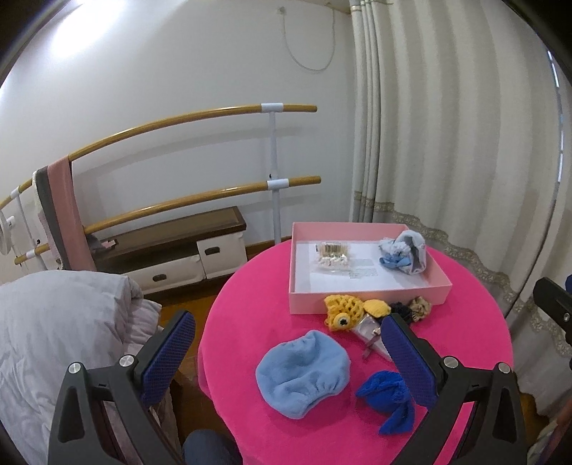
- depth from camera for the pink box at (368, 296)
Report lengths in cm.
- Depth: 34.8 cm.
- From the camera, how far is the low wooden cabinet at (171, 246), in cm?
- Around 122.7 cm.
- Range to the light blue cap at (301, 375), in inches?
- Around 10.3 in.
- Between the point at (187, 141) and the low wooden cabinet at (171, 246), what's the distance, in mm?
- approx 696 mm
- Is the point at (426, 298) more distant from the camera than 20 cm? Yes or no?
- yes
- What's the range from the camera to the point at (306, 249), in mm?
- The camera is 551 mm from the point at (306, 249).
